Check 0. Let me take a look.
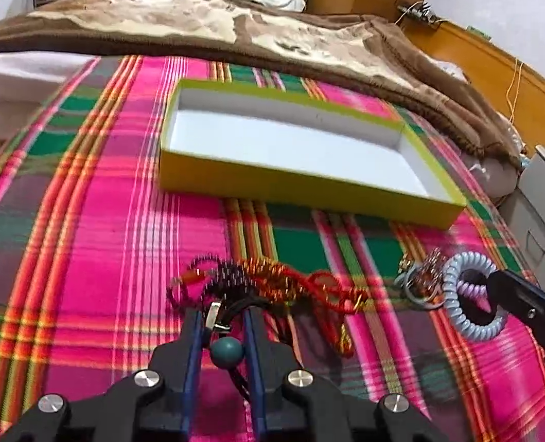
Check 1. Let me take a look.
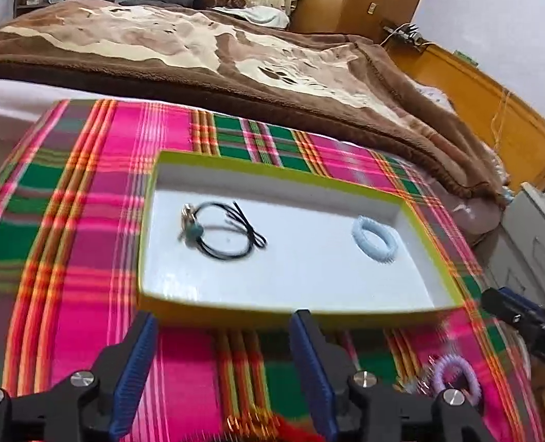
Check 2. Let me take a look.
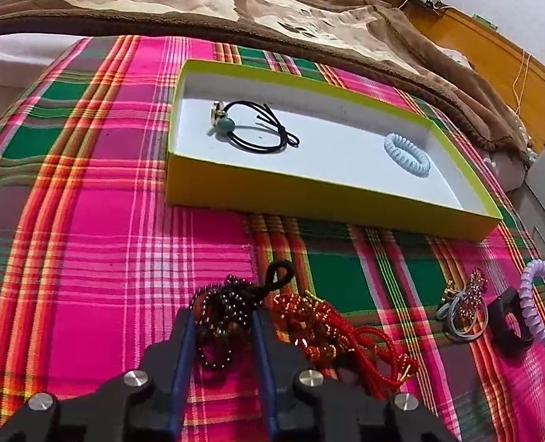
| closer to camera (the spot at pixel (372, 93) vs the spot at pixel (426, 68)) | spot at pixel (372, 93) |
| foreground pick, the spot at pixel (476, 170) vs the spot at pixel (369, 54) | spot at pixel (476, 170) |
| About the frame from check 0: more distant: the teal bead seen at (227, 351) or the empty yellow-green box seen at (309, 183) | empty yellow-green box |
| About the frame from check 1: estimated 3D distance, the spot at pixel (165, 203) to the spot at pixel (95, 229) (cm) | 6.5 |
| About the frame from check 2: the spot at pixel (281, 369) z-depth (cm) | 8.4 |
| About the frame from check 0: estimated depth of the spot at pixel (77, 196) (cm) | 18.5 |
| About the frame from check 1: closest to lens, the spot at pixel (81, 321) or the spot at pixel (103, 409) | spot at pixel (103, 409) |
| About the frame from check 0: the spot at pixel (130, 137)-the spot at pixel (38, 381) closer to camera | spot at pixel (38, 381) |
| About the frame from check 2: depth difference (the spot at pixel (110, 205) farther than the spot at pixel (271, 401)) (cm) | 8.3 |
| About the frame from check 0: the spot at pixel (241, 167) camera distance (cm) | 20.5 |
